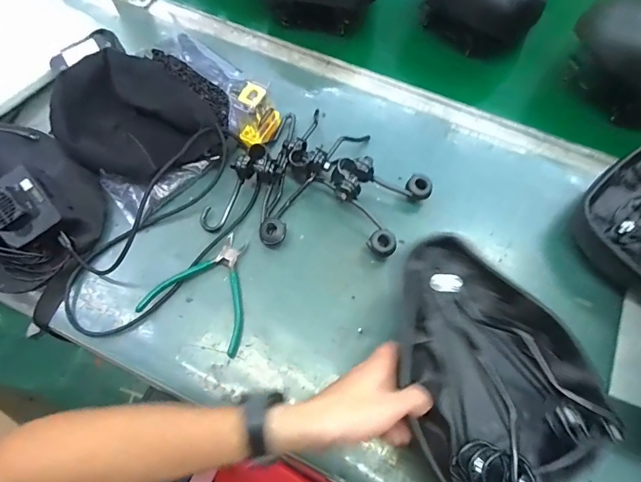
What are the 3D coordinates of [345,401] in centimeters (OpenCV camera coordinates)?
(2.1, 13.4, 32.0)

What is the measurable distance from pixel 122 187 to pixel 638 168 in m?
0.667

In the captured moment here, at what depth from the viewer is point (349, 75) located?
64.0 cm

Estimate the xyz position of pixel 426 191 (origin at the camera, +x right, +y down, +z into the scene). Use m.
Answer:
(0.138, -0.063, 0.518)

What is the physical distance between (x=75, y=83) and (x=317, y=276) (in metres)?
0.414

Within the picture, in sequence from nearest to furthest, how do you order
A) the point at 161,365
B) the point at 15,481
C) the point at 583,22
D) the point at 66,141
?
the point at 15,481
the point at 161,365
the point at 66,141
the point at 583,22

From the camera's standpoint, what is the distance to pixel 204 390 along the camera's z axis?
1.458 ft

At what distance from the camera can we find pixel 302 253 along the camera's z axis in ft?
1.704

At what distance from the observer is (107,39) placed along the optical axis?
24.08 inches

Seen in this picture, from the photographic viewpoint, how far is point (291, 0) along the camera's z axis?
2.077 feet

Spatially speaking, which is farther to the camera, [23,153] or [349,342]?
[23,153]

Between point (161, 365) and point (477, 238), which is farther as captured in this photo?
point (477, 238)

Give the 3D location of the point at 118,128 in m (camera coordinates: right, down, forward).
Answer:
(-0.274, -0.150, 0.550)

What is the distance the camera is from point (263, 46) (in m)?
0.669

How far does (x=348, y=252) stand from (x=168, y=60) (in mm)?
406

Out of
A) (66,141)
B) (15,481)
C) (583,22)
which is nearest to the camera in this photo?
(15,481)

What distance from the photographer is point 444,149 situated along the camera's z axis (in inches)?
22.97

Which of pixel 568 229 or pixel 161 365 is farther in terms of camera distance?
pixel 568 229

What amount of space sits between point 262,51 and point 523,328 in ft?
1.863

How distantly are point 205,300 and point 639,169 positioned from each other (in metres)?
0.564

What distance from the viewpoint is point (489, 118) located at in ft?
1.964

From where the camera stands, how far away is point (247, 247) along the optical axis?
52.2 cm

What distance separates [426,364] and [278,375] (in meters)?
0.173
